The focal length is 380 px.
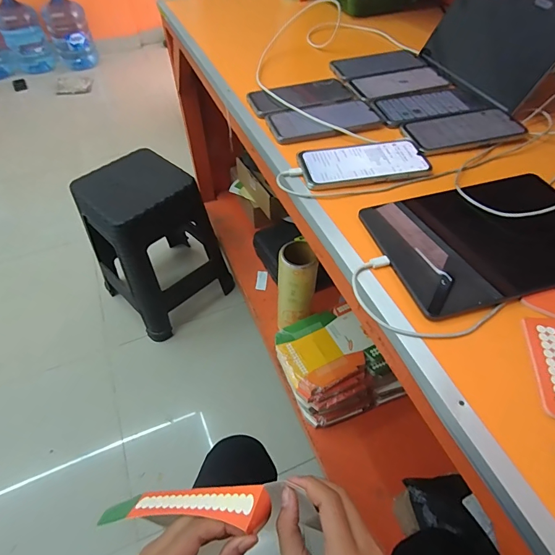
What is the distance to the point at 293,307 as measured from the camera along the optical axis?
39.42 inches

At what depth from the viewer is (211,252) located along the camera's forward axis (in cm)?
128.8

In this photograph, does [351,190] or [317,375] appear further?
[317,375]

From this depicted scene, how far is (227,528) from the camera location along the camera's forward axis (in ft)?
0.91

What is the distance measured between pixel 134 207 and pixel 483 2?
34.99 inches

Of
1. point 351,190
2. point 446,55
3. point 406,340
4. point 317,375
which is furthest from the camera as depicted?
point 317,375

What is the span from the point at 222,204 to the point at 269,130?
965 mm

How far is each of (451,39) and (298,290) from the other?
59.3 centimetres

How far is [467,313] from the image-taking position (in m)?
0.36

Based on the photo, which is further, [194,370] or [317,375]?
[194,370]

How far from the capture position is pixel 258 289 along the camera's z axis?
1242 mm

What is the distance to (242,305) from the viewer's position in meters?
1.43

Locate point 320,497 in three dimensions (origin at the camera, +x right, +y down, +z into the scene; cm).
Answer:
(3.2, 16.4, 28.0)

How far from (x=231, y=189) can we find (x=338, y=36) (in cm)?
70.5

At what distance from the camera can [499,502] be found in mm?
277

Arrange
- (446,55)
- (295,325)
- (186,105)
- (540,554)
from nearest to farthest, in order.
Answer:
(540,554) → (446,55) → (295,325) → (186,105)

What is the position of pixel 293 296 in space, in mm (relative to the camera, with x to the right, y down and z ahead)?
(40, 49, 948)

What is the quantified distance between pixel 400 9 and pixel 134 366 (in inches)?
54.38

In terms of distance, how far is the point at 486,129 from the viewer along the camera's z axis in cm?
55.7

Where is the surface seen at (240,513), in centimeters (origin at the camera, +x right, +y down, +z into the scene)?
(-2.8, 17.7, 28.2)

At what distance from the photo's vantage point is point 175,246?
1.60m

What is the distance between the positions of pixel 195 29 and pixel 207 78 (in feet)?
1.66

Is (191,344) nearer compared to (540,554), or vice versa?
(540,554)
